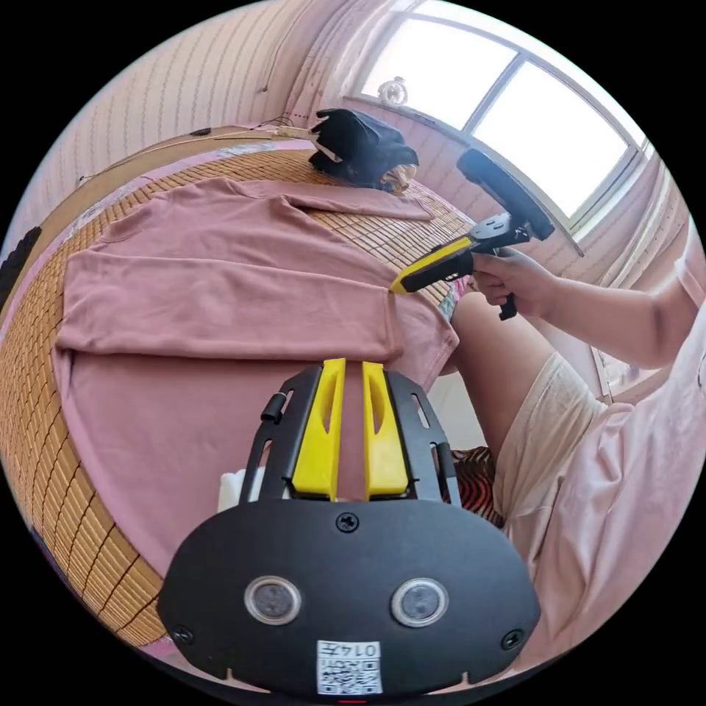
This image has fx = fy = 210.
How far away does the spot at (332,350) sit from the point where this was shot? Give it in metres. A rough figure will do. 0.27 m
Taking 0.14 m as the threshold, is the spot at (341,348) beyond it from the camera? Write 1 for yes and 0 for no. 1
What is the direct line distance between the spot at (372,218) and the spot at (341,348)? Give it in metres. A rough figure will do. 0.43 m
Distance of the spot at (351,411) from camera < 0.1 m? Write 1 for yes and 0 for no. 0
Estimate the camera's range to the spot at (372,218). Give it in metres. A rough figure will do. 0.49 m
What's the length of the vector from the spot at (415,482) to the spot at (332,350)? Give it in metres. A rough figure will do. 0.22 m
